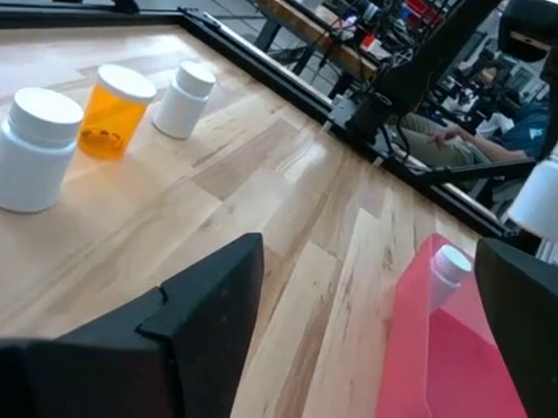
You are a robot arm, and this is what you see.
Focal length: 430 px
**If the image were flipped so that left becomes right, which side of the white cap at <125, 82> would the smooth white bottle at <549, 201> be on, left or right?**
left

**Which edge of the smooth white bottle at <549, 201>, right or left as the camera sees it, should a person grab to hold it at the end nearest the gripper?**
left

